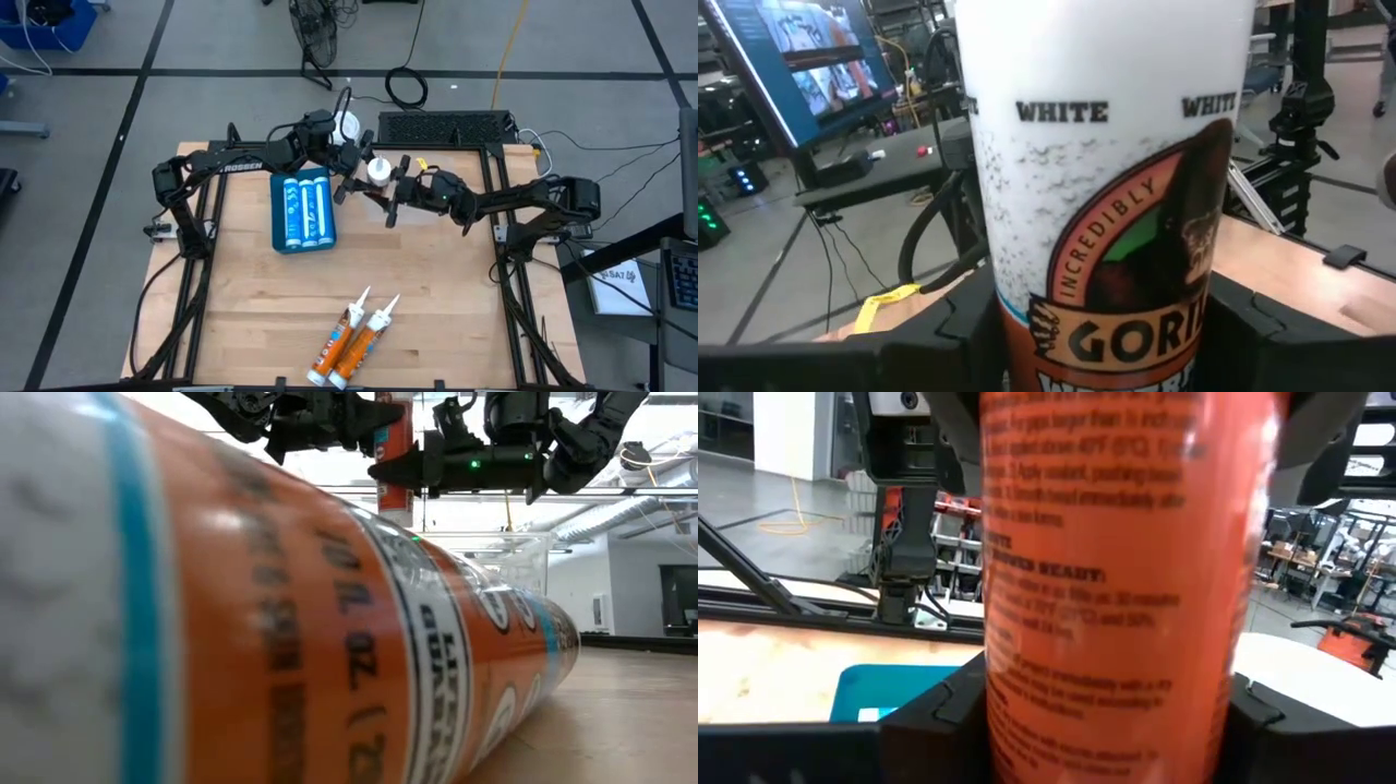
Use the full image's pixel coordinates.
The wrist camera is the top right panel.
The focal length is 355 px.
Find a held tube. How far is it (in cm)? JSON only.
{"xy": [1107, 186], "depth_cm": 5.3}
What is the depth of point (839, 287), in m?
2.372
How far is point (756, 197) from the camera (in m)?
4.676
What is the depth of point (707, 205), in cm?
363.8
